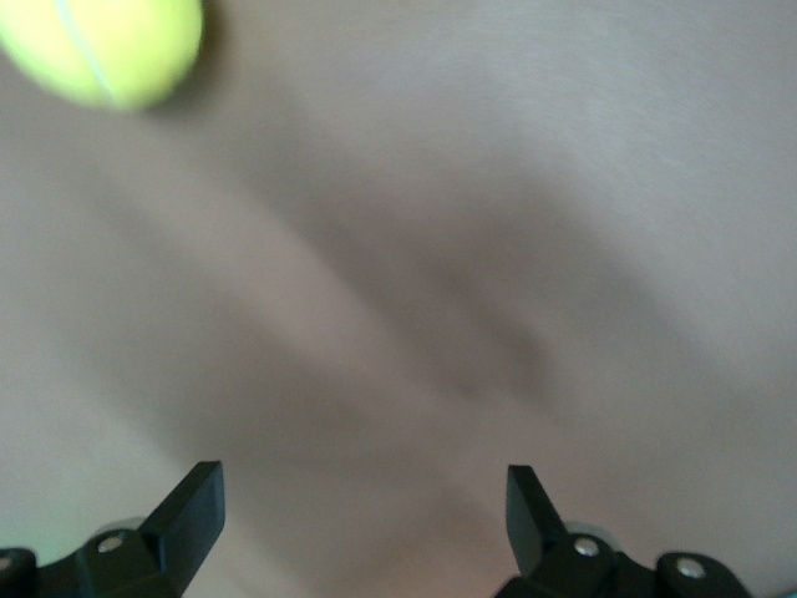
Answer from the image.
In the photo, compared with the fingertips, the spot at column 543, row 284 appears higher.
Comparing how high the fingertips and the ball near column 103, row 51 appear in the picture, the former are lower.
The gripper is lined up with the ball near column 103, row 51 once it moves 3.6 inches left and 5.7 inches up.
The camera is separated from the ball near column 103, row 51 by 6.5 inches.
